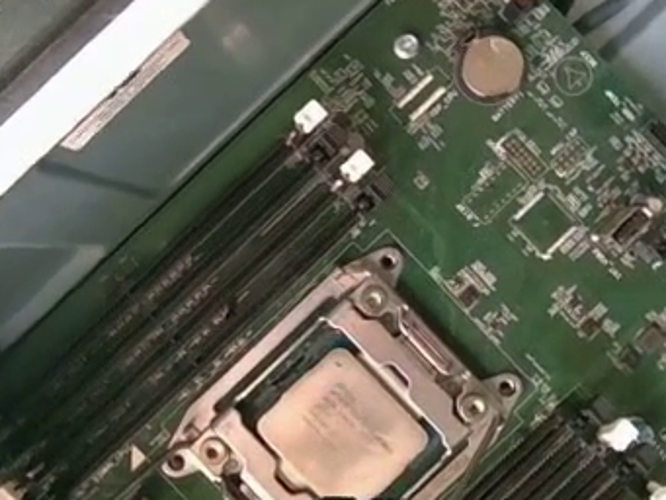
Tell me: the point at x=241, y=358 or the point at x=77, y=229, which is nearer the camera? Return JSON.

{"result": "point at x=77, y=229"}

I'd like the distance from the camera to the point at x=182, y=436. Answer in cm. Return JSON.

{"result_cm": 25}

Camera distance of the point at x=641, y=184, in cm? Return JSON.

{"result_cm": 25}

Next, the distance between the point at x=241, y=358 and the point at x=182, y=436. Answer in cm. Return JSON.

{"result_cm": 3}

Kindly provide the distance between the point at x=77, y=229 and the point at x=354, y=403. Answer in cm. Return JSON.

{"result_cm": 10}

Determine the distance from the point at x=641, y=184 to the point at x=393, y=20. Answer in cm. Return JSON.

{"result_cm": 10}

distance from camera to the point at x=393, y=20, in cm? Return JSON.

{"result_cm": 25}

